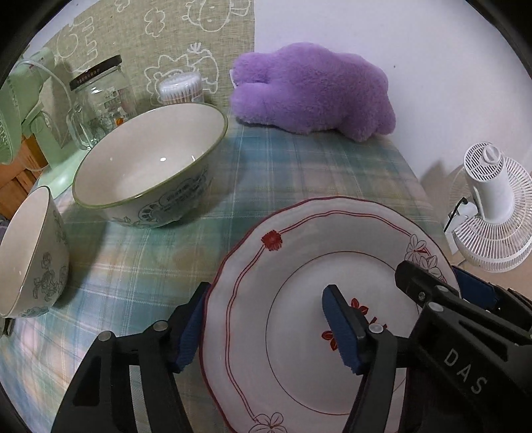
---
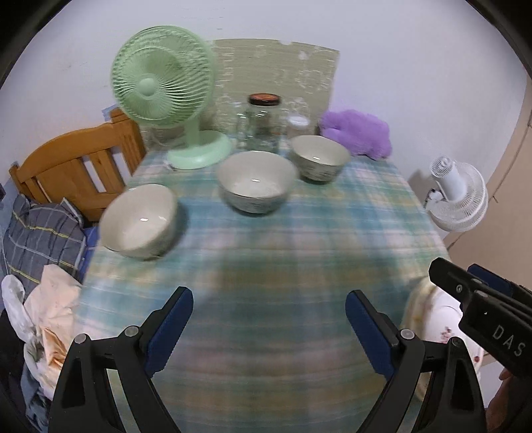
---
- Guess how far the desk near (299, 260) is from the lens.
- ~11.5 in
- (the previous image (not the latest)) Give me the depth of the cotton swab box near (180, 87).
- ~7.1 in
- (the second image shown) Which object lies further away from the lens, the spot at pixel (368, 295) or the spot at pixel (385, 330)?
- The spot at pixel (368, 295)
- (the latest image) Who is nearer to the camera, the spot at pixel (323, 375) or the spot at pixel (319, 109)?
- The spot at pixel (323, 375)
